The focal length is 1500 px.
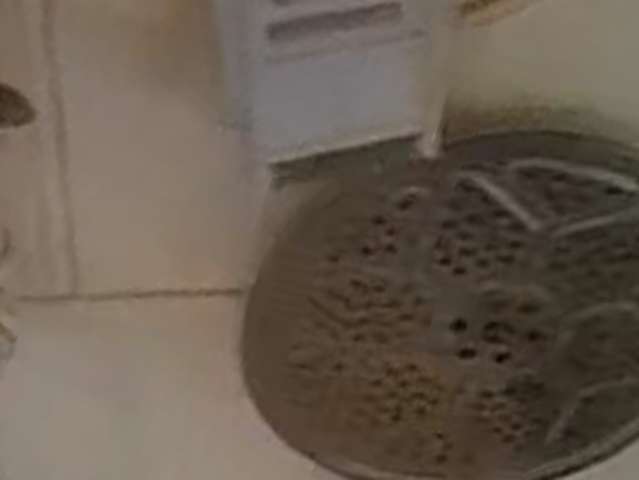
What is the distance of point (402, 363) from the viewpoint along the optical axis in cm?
85.5

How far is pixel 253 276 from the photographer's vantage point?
81.5cm

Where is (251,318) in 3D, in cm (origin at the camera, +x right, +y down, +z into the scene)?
(-3.7, 4.4, 83.5)

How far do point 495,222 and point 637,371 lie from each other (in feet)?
0.497

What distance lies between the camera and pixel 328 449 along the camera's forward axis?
0.900m

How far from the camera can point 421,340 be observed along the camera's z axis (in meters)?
0.843

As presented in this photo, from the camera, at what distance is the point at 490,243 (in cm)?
79.8

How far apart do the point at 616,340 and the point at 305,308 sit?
7.17 inches

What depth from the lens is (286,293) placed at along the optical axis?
819 mm

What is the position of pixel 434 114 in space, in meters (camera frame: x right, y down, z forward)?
(0.056, -0.061, 0.728)

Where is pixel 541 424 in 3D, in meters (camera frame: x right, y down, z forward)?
(0.133, 0.110, 0.888)

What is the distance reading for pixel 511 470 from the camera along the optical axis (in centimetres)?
91.0

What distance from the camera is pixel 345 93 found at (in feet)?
2.277

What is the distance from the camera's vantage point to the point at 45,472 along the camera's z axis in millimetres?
978

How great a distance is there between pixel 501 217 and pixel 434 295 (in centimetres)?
6.5
